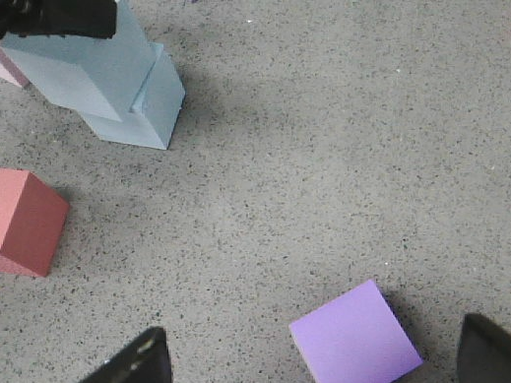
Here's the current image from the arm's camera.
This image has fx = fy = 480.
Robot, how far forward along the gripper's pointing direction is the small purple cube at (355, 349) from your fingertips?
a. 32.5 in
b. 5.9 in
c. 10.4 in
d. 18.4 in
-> b. 5.9 in
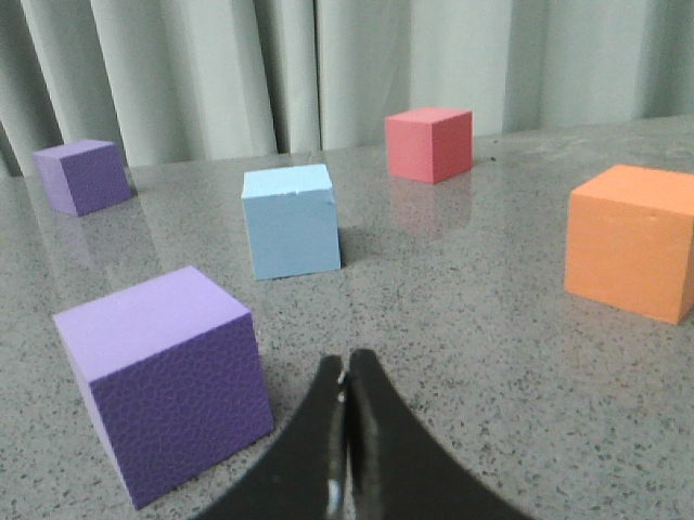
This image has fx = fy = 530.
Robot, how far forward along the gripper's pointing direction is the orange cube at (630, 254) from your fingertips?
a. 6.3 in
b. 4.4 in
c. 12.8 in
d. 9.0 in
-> a. 6.3 in
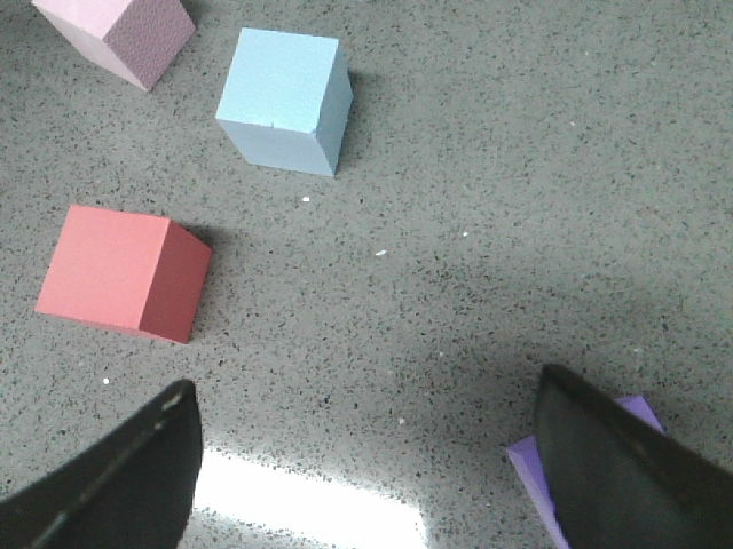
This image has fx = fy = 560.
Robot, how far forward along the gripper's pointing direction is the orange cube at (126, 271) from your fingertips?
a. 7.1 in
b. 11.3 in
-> a. 7.1 in
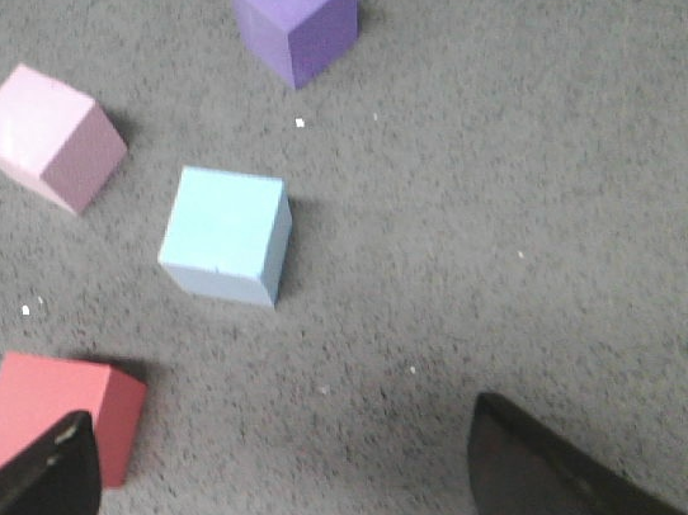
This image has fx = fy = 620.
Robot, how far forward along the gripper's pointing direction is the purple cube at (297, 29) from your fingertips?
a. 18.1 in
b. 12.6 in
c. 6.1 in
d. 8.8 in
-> b. 12.6 in
